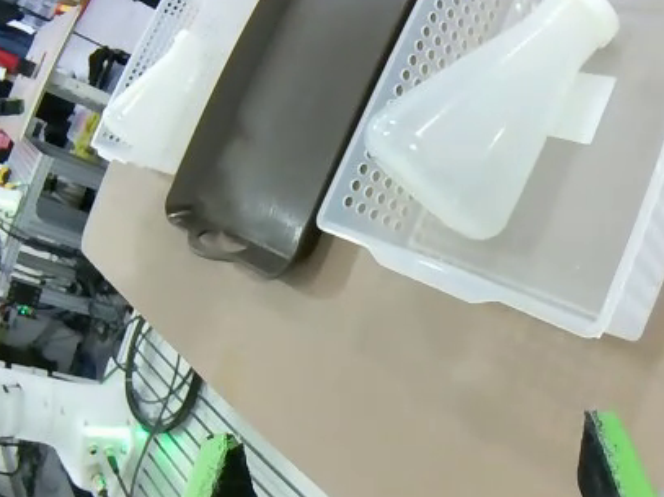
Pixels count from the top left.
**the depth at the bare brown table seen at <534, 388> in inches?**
About 12.7 inches.

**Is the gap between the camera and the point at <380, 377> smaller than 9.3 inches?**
No.

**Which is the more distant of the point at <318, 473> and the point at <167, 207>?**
The point at <167, 207>.

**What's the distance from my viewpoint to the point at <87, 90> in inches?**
About 96.0 inches.

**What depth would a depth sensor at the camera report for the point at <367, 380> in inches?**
About 16.5 inches.

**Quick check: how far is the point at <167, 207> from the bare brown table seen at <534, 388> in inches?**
About 19.4 inches.

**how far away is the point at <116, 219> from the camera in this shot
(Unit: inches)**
About 35.3 inches.

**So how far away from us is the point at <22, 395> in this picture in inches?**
About 32.0 inches.

